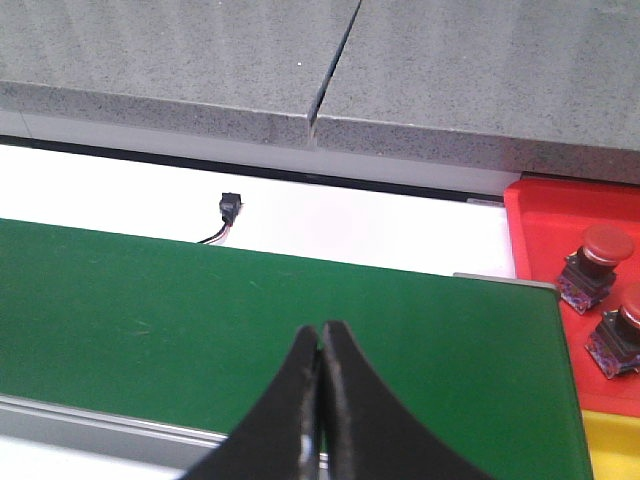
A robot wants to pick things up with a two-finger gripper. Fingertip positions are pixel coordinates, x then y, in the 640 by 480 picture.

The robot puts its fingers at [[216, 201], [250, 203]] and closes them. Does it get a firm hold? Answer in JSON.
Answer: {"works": true}

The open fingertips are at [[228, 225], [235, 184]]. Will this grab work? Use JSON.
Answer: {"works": false, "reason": "slips"}

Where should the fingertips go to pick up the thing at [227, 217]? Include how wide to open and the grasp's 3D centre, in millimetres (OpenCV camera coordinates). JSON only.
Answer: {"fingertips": [[215, 210], [245, 211]], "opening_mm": 33, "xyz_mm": [-94, -19, 532]}

